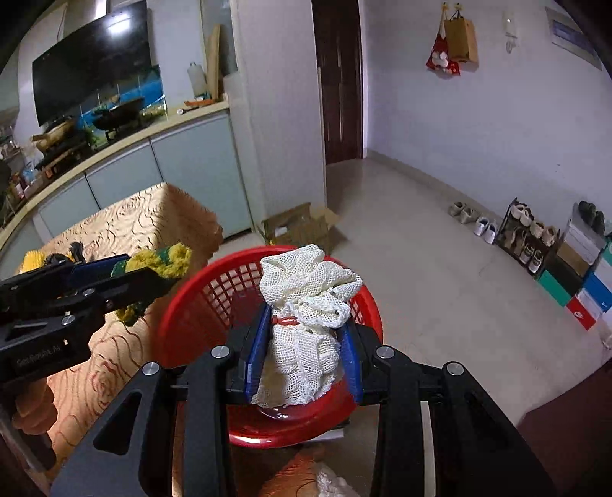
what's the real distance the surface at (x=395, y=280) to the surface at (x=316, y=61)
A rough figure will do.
approximately 1030 mm
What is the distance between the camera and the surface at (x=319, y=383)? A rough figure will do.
approximately 91 mm
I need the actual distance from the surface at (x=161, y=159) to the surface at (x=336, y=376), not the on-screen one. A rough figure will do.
approximately 1117 mm
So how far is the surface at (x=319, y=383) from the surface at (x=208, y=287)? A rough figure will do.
approximately 196 mm
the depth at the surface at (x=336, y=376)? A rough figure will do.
approximately 98 mm
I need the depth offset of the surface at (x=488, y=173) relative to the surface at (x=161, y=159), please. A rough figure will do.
approximately 326 mm
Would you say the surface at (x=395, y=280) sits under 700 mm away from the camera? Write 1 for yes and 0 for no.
0
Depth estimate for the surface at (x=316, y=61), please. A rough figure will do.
approximately 701 mm
